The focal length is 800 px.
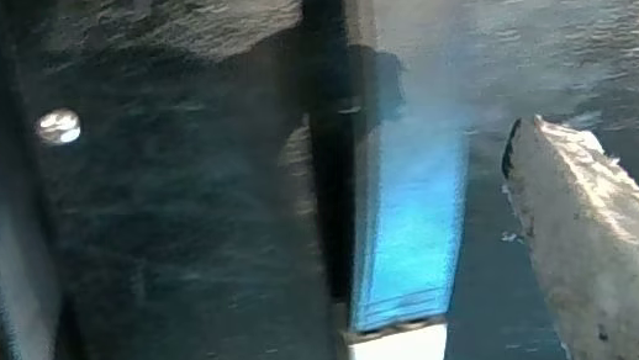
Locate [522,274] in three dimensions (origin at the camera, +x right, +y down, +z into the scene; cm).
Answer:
(5.5, 2.6, 23.6)

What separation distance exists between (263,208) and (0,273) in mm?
64

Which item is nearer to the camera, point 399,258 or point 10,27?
point 10,27

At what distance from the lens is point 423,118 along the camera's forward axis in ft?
0.632

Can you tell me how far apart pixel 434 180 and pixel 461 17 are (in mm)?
39

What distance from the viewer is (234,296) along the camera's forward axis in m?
0.203

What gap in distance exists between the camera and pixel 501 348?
246mm

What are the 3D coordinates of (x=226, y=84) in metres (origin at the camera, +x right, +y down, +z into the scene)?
(-0.021, -0.021, 0.175)

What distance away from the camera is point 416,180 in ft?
0.653

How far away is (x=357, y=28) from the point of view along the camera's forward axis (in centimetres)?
17.8

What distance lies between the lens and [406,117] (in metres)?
0.191

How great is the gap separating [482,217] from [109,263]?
0.326 feet

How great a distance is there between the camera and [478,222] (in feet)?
0.725

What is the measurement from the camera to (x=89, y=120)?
16.9 cm

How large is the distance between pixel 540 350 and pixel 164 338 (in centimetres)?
11.6

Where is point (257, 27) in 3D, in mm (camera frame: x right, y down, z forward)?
(-14, -33, 171)

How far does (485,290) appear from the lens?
23.3 centimetres

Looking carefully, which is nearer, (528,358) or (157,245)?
(157,245)

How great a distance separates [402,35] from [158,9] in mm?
55
